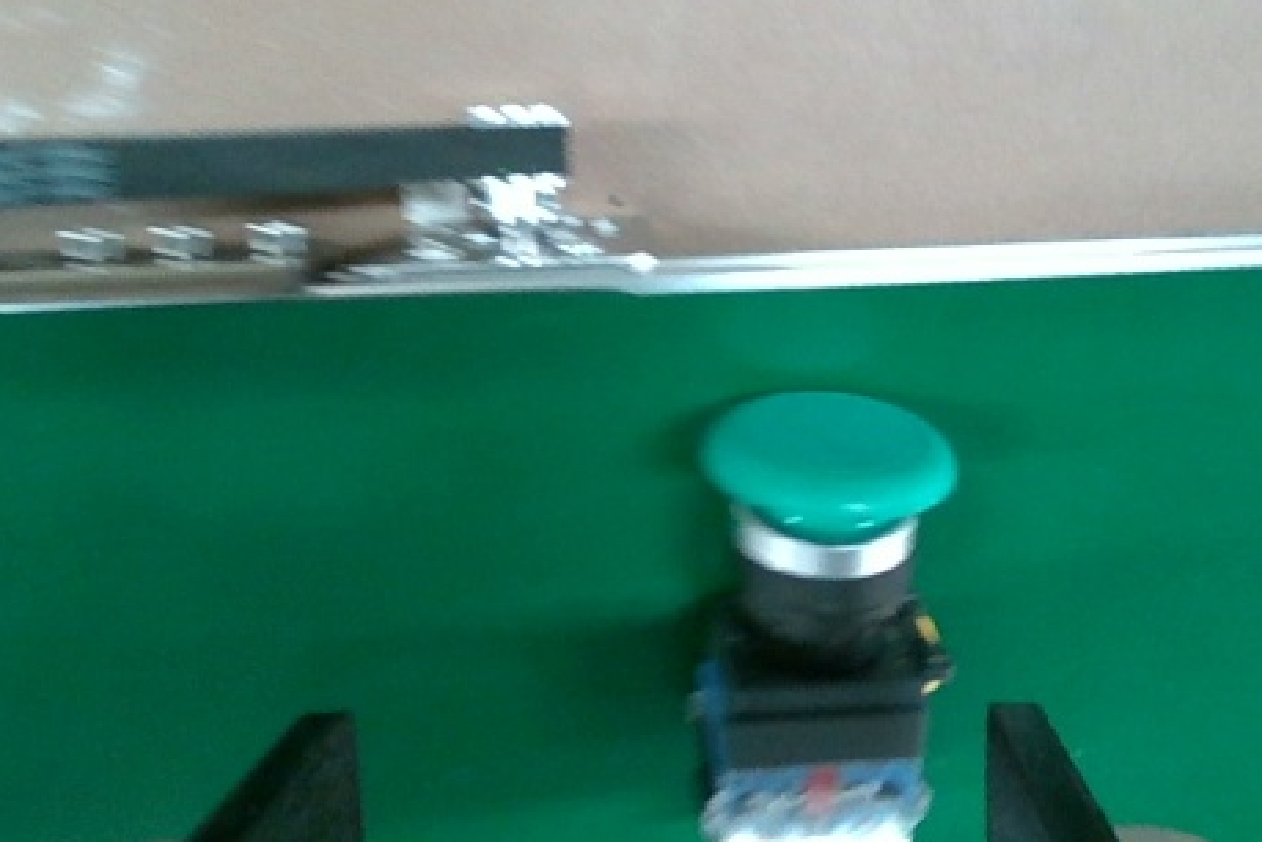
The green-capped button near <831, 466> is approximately 2.5 centimetres in width.
